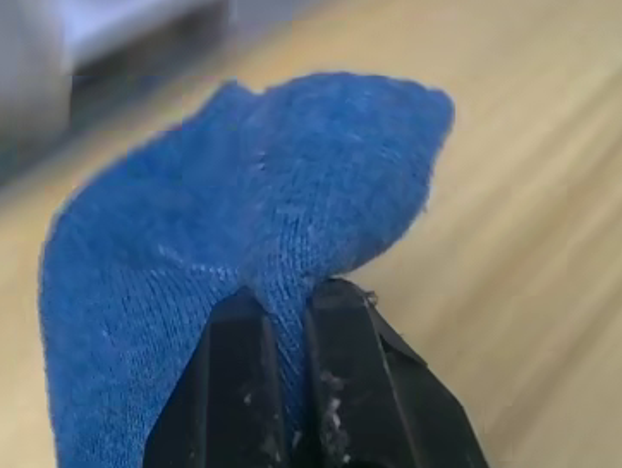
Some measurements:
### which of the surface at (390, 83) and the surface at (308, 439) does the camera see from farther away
The surface at (390, 83)

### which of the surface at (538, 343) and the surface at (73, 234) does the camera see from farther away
The surface at (538, 343)

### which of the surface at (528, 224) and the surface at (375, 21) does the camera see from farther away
The surface at (375, 21)

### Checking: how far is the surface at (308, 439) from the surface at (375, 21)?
23.8 centimeters

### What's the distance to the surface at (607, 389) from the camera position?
20.0 centimeters

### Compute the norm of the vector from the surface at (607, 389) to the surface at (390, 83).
13.4 centimeters

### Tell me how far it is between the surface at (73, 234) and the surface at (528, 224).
15.6 centimeters

